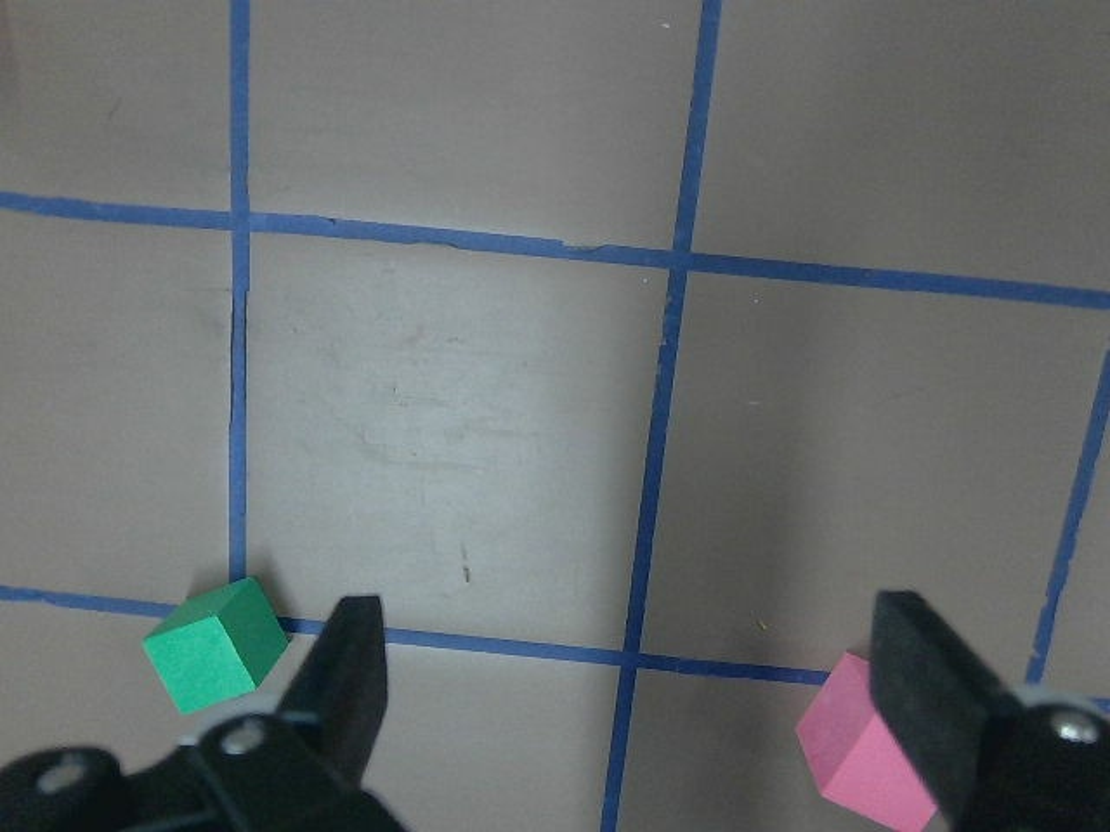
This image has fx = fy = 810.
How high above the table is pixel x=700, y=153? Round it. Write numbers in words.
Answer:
Zero centimetres
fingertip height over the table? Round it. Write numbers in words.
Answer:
Twenty-nine centimetres
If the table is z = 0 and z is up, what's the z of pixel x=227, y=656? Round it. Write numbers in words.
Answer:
Five centimetres
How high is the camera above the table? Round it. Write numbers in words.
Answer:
Forty-four centimetres
